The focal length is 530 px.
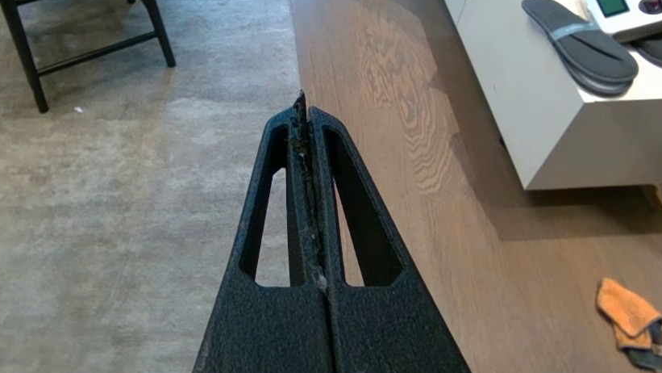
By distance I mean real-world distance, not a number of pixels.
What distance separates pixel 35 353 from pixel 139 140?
59.6 cm

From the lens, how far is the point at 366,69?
1.614 metres

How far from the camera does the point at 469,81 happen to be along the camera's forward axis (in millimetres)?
1621

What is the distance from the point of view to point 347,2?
1793 millimetres

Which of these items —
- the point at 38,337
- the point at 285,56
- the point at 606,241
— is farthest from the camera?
the point at 285,56

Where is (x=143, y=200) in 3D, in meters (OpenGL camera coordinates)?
(-0.479, -0.037, -1.283)

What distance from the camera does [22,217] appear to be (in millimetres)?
1223

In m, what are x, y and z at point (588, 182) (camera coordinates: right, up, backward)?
(0.575, 0.013, -1.269)

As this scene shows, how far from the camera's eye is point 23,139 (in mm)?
1353

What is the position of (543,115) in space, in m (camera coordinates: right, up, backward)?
(0.443, 0.153, -1.162)

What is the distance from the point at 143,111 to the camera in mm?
1445

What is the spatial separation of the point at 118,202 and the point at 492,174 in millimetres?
967

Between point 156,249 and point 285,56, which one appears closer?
point 156,249

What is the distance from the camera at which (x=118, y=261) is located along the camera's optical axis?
3.894 feet

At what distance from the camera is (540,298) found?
4.085 ft

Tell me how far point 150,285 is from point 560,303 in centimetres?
91.6

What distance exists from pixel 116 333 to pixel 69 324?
0.109 metres

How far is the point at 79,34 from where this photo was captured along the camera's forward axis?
1.602 metres

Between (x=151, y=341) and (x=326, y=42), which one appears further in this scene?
(x=326, y=42)

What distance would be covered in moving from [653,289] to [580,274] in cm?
15.5

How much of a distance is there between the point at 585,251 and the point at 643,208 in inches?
8.77

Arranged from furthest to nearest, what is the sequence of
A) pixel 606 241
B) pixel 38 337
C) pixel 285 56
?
pixel 285 56 → pixel 606 241 → pixel 38 337

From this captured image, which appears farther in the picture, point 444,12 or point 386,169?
point 444,12
